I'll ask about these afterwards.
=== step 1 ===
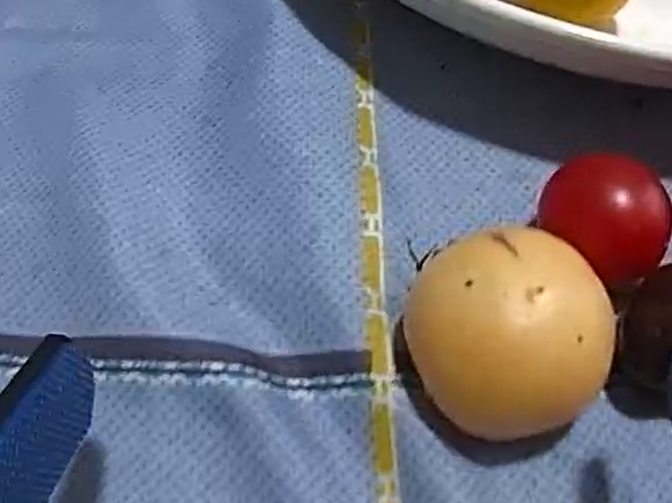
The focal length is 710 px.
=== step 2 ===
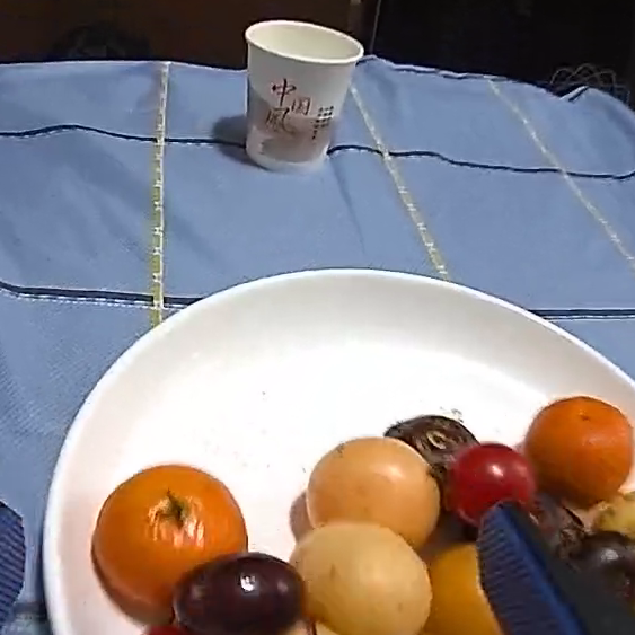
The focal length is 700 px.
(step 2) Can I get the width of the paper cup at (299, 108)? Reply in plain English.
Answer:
roughly 6.2 centimetres
